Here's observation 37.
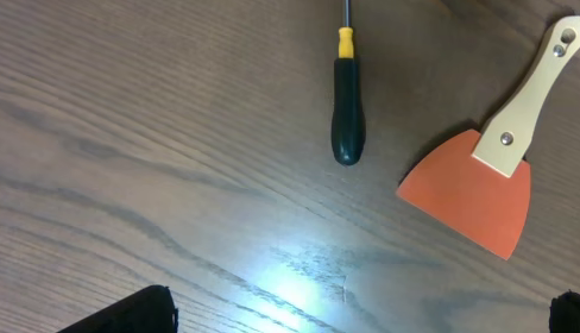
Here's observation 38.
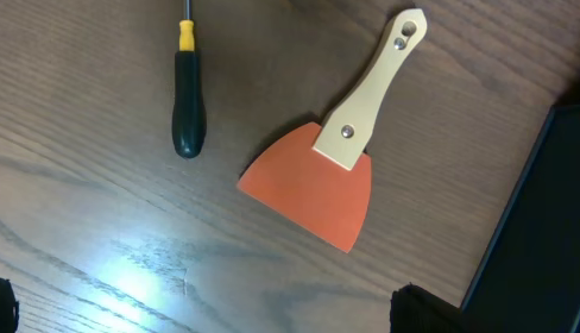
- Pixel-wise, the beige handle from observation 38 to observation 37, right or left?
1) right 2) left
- 1
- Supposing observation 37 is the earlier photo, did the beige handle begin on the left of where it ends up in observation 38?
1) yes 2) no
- 2
